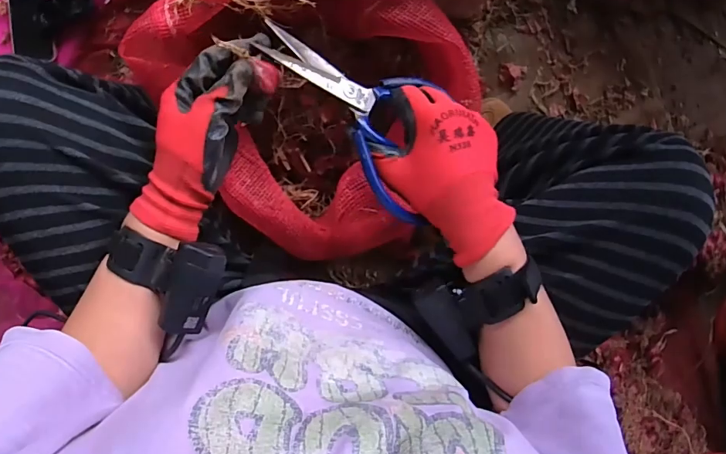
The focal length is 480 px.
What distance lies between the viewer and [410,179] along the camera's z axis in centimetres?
34.9

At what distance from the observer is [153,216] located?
326 mm

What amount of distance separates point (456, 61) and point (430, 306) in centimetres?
23.2

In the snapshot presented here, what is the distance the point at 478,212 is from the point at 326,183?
29.4cm

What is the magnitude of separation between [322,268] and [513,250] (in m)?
0.463

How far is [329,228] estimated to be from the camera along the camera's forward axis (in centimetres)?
51.0

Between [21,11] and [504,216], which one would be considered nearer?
[504,216]

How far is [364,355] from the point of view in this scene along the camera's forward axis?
0.333m

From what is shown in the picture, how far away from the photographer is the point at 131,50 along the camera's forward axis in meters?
0.387

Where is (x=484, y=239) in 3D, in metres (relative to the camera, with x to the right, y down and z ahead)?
(0.092, 0.010, 0.347)

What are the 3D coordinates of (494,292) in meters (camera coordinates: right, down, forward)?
(0.102, 0.049, 0.349)

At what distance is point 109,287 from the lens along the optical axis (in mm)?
319

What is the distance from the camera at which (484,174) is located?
1.170 feet

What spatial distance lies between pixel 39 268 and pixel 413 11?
0.415 metres

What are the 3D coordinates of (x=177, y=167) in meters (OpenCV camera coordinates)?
(-0.134, -0.043, 0.325)

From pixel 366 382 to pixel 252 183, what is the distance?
10.99 inches

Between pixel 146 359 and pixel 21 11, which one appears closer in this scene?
pixel 146 359

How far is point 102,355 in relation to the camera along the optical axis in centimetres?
30.8

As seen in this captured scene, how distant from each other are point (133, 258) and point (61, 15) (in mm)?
582

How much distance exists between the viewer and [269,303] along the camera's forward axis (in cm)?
33.6
